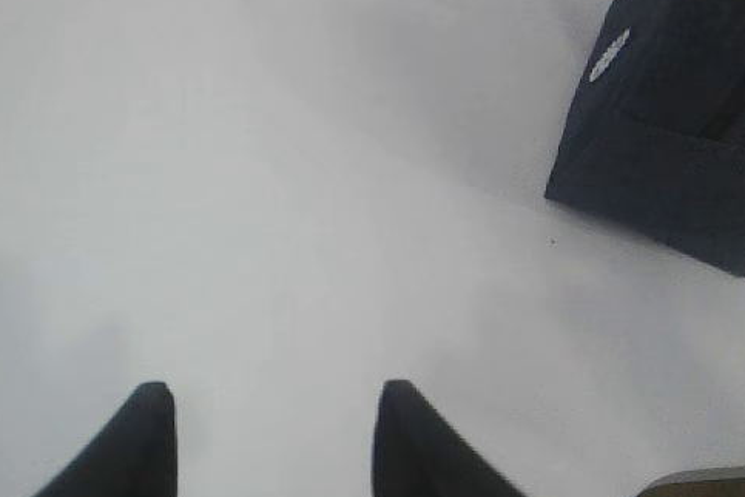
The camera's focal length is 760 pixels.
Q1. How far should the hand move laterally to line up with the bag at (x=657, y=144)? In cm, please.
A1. right: 19.6 cm

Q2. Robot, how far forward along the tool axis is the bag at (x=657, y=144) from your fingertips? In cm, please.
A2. 28.0 cm

